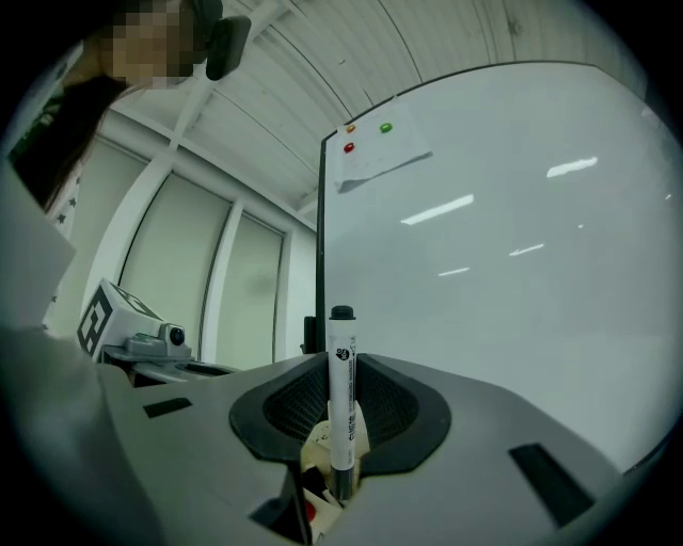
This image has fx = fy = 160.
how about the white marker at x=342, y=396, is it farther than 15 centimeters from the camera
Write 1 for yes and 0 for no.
0

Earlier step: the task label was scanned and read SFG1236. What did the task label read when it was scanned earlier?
SFG1236

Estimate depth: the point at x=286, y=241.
roughly 214.0 centimeters

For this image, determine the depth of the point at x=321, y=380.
roughly 9.4 centimeters

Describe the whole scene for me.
A wide fisheye view shows a gripper with a white, black-capped marker standing upright in front of it. A large whiteboard with a sheet of paper and some coloured magnets fills the right side, under a pale ceiling. On the left are a person, tall pale panels and a white device with a black-and-white marked cube.

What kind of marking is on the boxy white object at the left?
It has bold black-and-white square patterns, like a printed fiducial tag.

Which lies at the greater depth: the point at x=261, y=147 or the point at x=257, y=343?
the point at x=257, y=343

